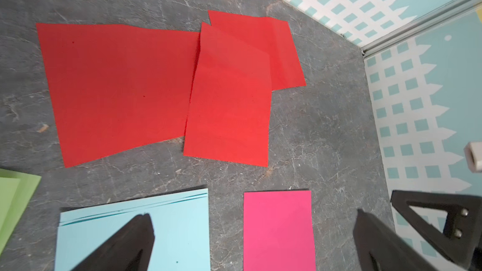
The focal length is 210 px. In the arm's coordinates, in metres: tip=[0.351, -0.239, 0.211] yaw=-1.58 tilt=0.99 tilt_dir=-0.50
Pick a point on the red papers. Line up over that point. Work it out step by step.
Red papers: pixel (116, 90)
Spot straight below the gripper: (152, 209)
Offset right in the image ≈ -0.061 m
Offset up in the image ≈ 0.124 m
Image right, in the arm's axes = (cos(yaw), sin(yaw)) = (cos(-1.58), sin(-1.58)) = (-0.009, -1.000)
Image up, in the arm's axes = (-sin(yaw), cos(yaw)) = (1.000, -0.009)
Move = offset right * image right + offset up * image up = -0.061 * (-0.009, -1.000) + 0.124 * (1.000, -0.009) = (0.125, 0.060) m
Target = tip + move = (0.351, -0.239) + (0.125, 0.060) = (0.476, -0.179) m
Length of the move = sqrt(0.125^2 + 0.060^2) = 0.139 m
Lined up already (within 0.02 m)? 0.139 >= 0.02, so no
